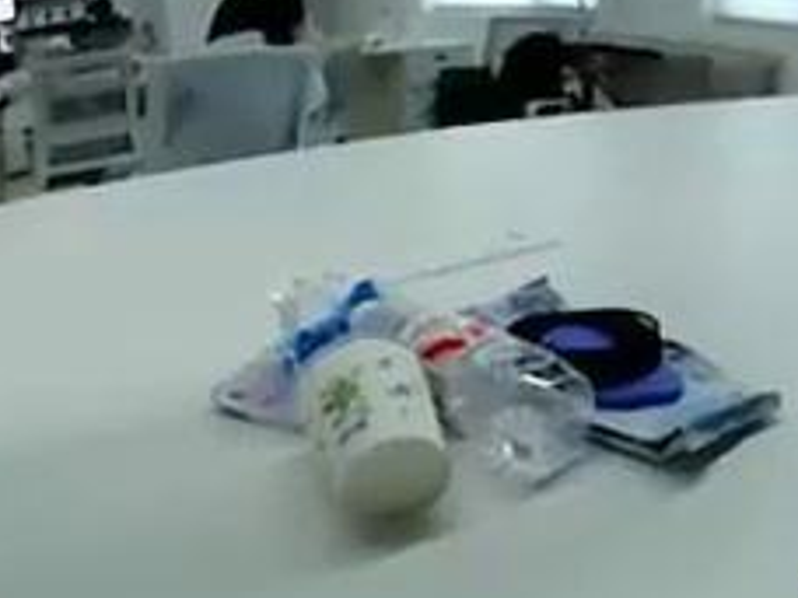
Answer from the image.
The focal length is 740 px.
Q1. open gripper how much for the white cup? Measure in cm.
A1. 6.0 centimeters wide.

Q2. How far does the white cup lie from the point of view of this shot? Measure in cm.
A2. Depth: 34.7 centimeters.

